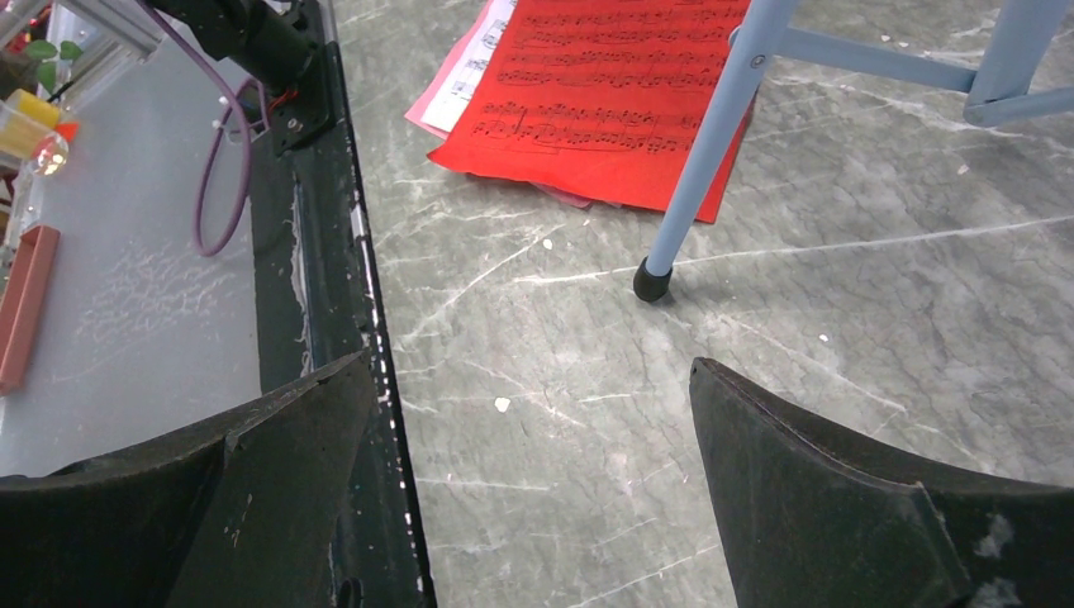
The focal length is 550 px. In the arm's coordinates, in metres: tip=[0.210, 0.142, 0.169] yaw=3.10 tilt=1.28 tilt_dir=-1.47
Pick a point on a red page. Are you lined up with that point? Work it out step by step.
Red page: pixel (579, 120)
Going straight down, the gripper lands at: (668, 441)
Error right in the picture ≈ -0.043 m
Error up in the picture ≈ 0.214 m
Picture right, in the arm's axes = (cos(yaw), sin(yaw)) = (cos(3.10), sin(3.10)) = (-0.999, 0.042)
Picture up, in the arm's axes = (-sin(yaw), cos(yaw)) = (-0.042, -0.999)
Move = error right × picture right + error up × picture up = -0.043 × (-0.999, 0.042) + 0.214 × (-0.042, -0.999) = (0.034, -0.216) m
New position = tip + move = (0.210, 0.142) + (0.034, -0.216) = (0.244, -0.074) m
Length of the move = √(0.034² + (-0.216)²) = 0.219 m
Lined up (within 0.02 m)? 0.219 ≥ 0.02, so no
